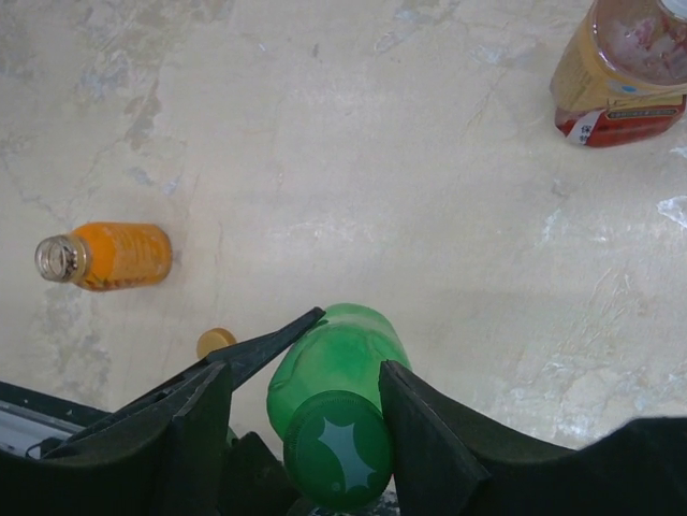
> Which would be the incorrect pick if the instruction was 'take the one on the right in this view', the orange bottle near [108, 257] or the cap near [336, 435]?
The orange bottle.
> In an unaltered print of this photo, which half, right or left, should you tell a friend to check for the orange bottle near [108, 257]?
Left.
